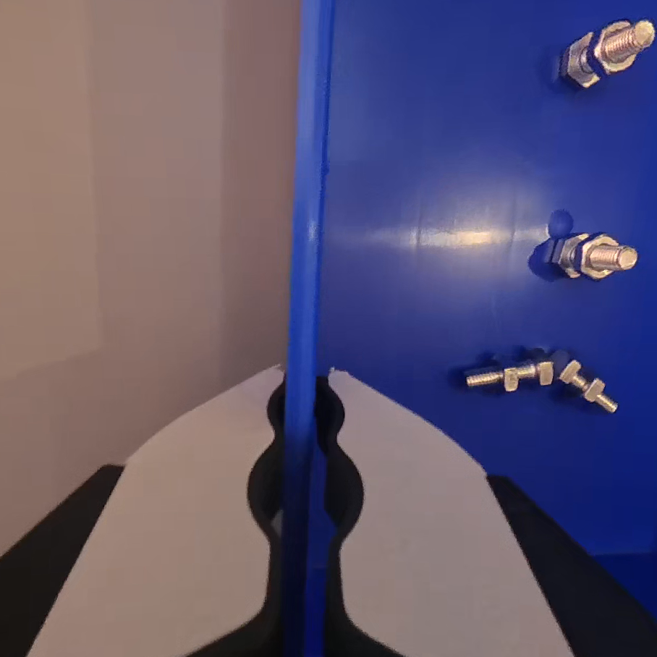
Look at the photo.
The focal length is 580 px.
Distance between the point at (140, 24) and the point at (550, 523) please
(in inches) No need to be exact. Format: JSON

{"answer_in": 7}

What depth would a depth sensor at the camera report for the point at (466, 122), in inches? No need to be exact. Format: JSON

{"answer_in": 8}

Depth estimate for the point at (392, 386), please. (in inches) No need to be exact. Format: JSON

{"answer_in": 8}

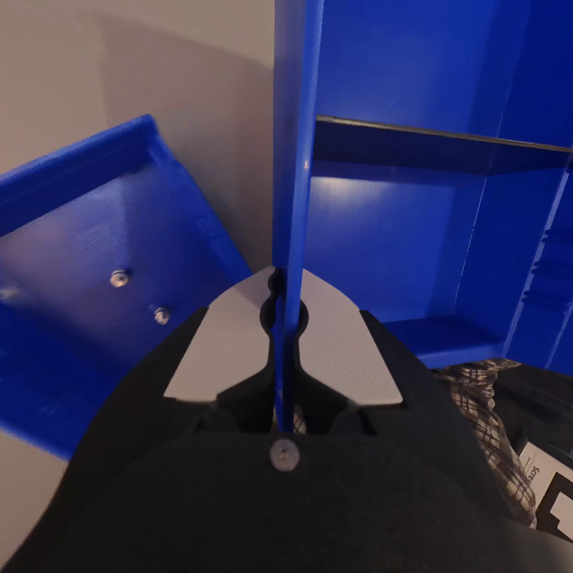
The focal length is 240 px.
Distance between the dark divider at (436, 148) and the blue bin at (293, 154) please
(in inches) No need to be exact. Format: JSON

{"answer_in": 5}

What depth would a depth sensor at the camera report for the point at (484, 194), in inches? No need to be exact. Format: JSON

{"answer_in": 8}

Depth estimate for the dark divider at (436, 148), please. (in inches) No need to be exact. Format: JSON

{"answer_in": 6}

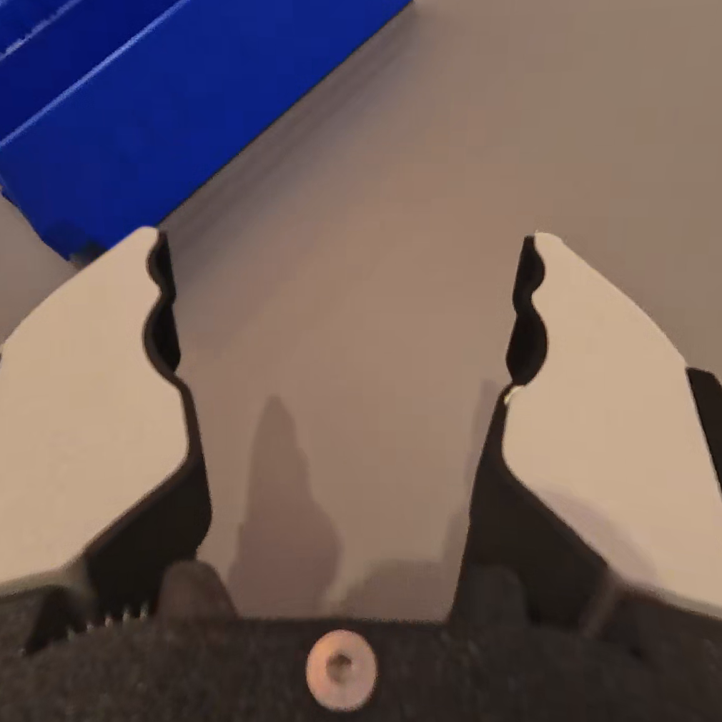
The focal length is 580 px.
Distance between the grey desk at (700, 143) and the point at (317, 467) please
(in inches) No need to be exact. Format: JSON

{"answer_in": 9}

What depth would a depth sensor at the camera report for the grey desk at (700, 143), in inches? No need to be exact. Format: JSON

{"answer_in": 10}

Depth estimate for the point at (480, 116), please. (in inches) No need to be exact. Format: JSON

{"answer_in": 12}

